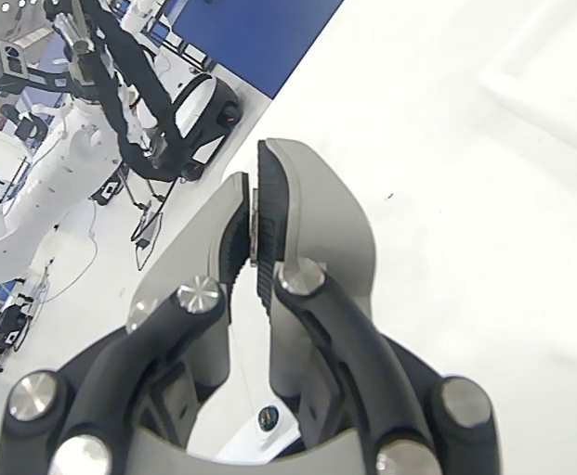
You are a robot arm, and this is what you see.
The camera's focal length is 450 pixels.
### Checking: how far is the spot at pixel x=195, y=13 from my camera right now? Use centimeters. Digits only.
122.3

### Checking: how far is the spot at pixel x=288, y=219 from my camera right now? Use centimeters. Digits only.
9.9

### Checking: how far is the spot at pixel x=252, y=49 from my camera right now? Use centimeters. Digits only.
132.9

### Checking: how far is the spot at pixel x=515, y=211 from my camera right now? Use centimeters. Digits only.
39.8

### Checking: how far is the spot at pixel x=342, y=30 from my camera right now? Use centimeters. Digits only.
79.5

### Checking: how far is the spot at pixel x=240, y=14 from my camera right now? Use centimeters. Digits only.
126.8

